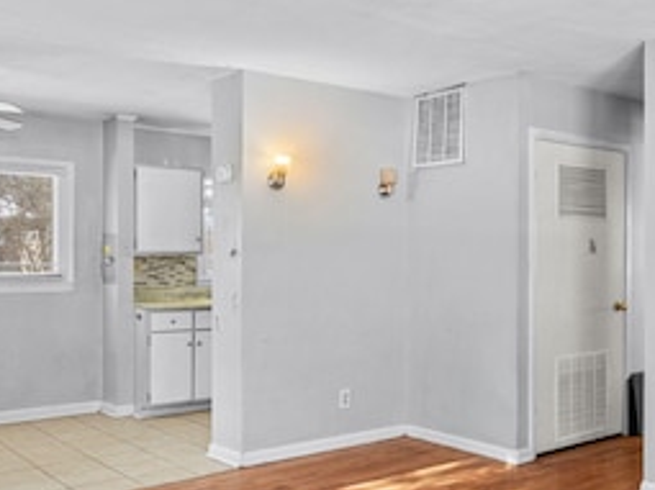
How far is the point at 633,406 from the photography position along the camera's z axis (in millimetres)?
5706

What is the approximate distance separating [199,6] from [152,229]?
389cm

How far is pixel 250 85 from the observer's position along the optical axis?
17.9 feet

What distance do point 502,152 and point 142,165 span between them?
12.0 feet

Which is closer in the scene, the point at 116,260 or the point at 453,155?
the point at 453,155

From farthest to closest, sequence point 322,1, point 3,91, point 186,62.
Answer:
point 3,91, point 186,62, point 322,1

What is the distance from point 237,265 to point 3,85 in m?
2.23

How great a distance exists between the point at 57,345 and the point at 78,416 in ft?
2.04

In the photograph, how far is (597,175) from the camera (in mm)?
5542

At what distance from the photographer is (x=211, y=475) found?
532 cm

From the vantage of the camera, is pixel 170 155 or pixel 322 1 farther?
pixel 170 155

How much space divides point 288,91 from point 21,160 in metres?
2.87

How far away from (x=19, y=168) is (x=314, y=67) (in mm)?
3295

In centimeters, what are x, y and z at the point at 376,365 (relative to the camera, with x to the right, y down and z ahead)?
(38, 86, 600)

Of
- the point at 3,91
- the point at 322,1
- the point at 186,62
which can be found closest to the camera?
the point at 322,1

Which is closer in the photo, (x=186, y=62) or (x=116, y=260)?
(x=186, y=62)

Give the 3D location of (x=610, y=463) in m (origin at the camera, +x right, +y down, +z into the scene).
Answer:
(1.79, 1.39, 5.03)

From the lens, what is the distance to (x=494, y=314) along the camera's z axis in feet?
17.6

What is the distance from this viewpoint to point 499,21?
13.2 ft

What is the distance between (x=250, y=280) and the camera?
5.49 metres

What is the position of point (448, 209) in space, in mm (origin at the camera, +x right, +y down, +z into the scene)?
(860, -255, 5766)

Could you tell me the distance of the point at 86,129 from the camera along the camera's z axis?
7.71 m

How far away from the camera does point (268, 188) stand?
553 centimetres
